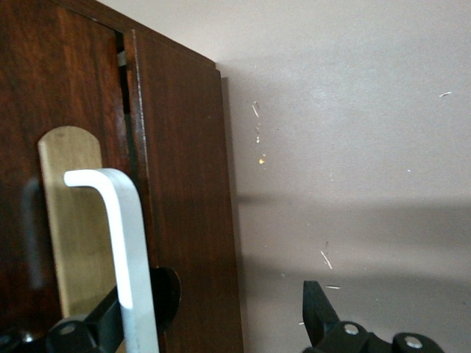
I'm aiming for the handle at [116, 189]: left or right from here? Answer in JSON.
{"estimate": "left"}
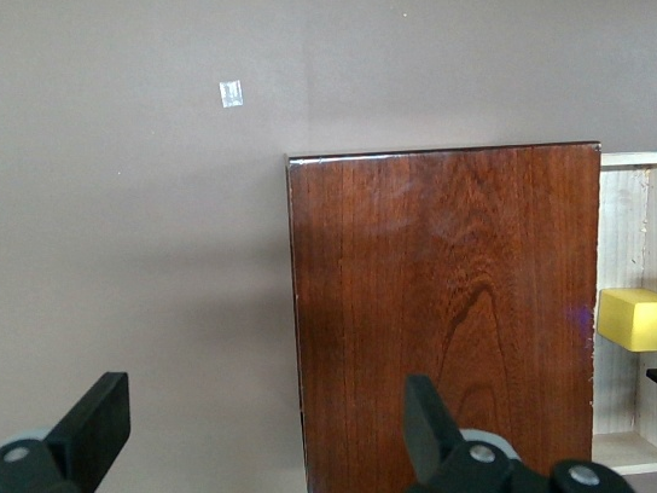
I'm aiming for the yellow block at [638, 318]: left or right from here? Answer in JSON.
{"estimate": "right"}
